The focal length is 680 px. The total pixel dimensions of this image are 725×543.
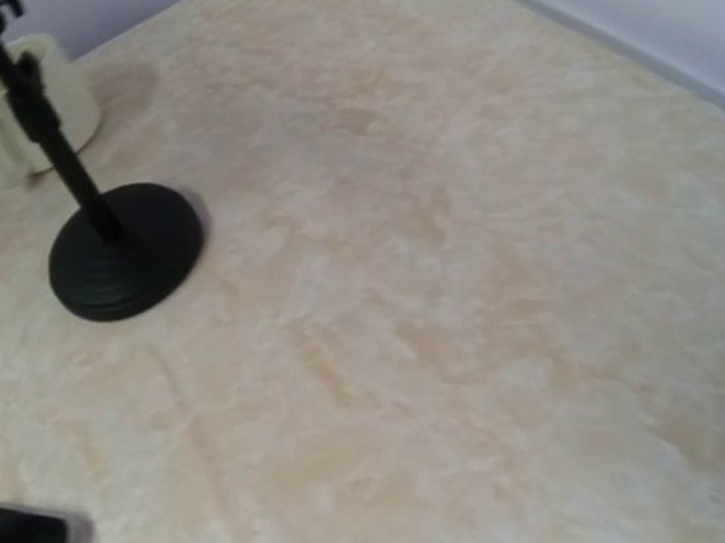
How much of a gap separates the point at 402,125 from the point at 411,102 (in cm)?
2.7

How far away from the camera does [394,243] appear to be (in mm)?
425

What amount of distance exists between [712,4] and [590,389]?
0.977 feet

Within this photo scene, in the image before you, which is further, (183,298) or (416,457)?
(183,298)

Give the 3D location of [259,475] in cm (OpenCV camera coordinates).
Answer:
(-5.3, 10.6, 34.6)

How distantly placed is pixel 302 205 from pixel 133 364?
15.3cm

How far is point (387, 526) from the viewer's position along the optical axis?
316 millimetres

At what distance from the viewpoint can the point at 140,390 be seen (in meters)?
0.40

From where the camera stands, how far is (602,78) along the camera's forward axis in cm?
48.2

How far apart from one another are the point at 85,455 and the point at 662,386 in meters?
0.32

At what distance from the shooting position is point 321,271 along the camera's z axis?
423 mm

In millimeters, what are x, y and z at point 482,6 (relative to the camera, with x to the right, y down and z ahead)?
(106, -233, 574)

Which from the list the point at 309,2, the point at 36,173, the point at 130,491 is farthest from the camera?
the point at 309,2

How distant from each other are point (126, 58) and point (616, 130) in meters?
0.47

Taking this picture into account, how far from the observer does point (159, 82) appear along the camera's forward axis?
60.8cm

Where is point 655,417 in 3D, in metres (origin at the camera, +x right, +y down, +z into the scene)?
(0.145, 0.072, 0.320)

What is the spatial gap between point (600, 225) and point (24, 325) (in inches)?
15.32

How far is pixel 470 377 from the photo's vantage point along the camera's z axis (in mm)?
356

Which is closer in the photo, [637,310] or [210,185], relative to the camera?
[637,310]

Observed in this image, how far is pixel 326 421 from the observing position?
1.175ft

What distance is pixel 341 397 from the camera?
1.200ft

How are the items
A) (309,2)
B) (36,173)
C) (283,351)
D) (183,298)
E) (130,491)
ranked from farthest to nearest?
(309,2) > (36,173) > (183,298) > (283,351) > (130,491)

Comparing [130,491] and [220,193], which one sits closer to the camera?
[130,491]
